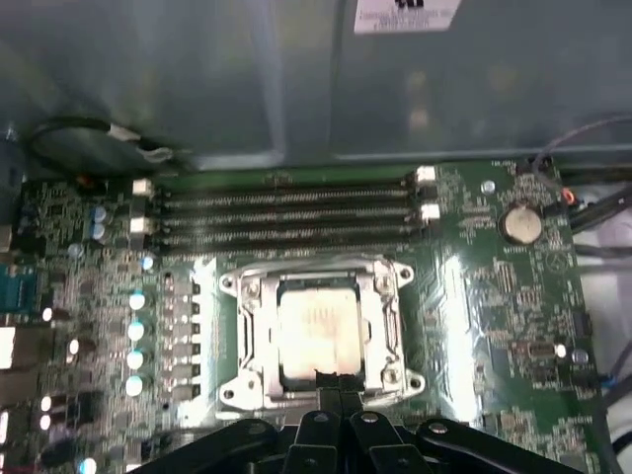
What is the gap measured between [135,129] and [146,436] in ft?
0.49

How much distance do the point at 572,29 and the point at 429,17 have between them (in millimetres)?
49

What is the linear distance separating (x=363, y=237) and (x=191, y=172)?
104mm

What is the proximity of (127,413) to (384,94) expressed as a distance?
0.637ft

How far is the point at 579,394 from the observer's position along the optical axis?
0.20m

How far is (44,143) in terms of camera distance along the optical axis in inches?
6.93

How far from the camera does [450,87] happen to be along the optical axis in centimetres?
15.6

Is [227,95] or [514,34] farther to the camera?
[227,95]

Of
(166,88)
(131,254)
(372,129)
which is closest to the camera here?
(166,88)

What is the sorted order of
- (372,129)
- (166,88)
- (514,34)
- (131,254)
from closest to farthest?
(514,34), (166,88), (372,129), (131,254)

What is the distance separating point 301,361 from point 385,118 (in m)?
0.12

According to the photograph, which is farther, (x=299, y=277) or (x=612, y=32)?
(x=299, y=277)

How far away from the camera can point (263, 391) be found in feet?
0.64

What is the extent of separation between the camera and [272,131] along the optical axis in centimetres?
18.8

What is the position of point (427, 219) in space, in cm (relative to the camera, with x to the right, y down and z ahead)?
(5.8, -1.2, 20.1)

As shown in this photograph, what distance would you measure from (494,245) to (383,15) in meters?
0.14

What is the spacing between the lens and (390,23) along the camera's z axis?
121 millimetres

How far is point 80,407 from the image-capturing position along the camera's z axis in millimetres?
186

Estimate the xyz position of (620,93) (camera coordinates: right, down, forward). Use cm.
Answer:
(13.3, -6.5, 16.8)

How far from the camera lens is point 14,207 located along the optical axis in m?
0.21

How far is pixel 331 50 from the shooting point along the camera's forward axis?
0.433 feet

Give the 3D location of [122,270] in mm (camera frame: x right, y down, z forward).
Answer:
(-103, 15, 210)
